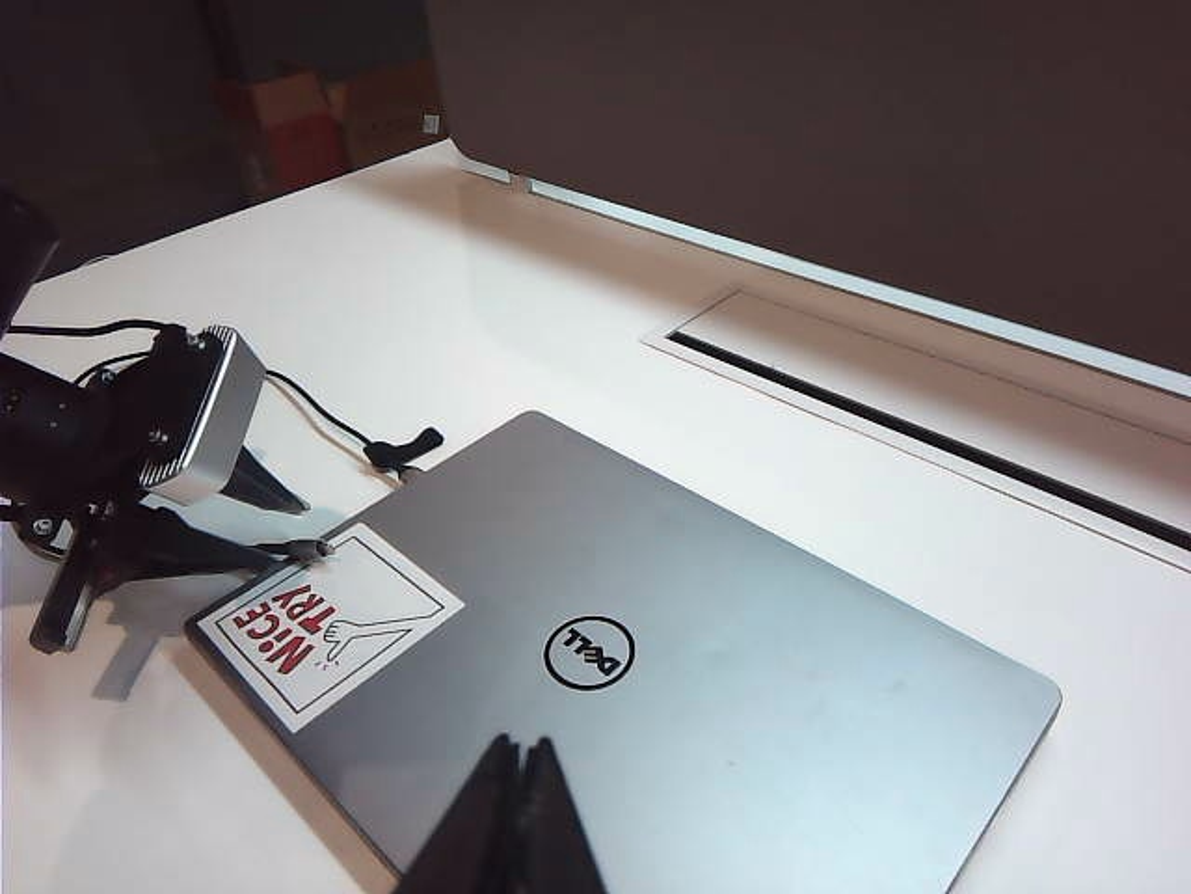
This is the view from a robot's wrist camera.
Input: For the silver laptop, the stationary target, which direction must the red-lettered sticker be moved horizontally in the image? Return JSON.
Output: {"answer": "right"}
Input: Does the red-lettered sticker span more than 18 centimeters in width? Return JSON.
Output: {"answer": false}
